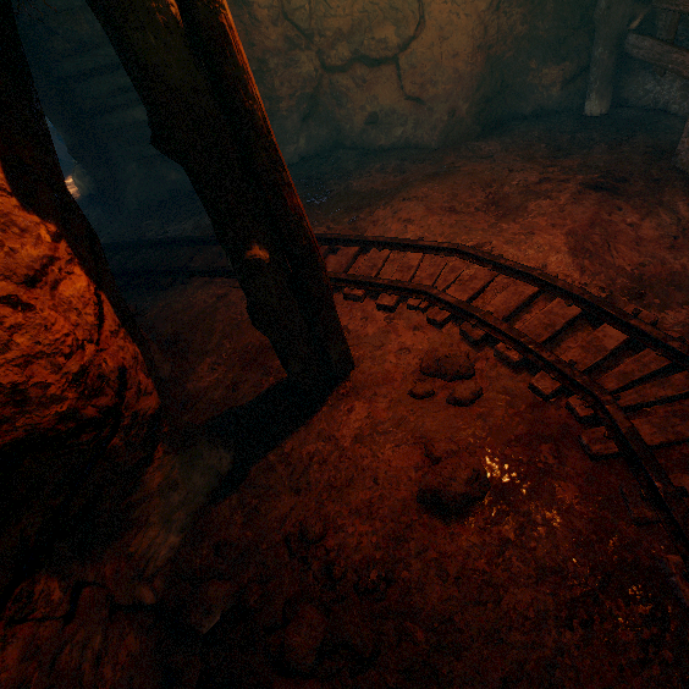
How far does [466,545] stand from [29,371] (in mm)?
2234

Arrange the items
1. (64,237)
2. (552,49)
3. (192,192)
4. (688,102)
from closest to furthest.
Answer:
(64,237) < (688,102) < (552,49) < (192,192)

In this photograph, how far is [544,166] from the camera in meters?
4.94

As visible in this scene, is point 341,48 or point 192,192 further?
point 192,192

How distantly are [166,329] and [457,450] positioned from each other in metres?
3.30

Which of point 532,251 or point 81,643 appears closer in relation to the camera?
point 81,643

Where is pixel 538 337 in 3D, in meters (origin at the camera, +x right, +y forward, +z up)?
(1.57, 3.11, 0.06)

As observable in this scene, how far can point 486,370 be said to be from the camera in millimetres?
3171

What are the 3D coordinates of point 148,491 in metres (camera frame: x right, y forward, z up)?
(-1.17, 2.43, -0.88)

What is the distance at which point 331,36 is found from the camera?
568 centimetres

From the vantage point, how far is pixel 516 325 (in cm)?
344

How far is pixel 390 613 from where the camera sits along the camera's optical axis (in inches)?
83.7

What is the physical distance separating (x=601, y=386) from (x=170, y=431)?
2.85m

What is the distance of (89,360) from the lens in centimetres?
167

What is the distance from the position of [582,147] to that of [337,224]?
360 cm

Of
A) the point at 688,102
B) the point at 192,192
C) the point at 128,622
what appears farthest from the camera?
the point at 192,192

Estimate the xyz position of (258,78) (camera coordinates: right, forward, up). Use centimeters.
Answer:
(-137, 613, 427)

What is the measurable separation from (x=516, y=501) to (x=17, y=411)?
2467mm

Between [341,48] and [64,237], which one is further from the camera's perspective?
[341,48]

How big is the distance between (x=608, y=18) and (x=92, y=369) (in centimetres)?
726

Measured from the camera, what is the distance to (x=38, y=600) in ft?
5.59

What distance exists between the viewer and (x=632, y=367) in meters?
2.74

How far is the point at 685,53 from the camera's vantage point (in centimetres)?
398
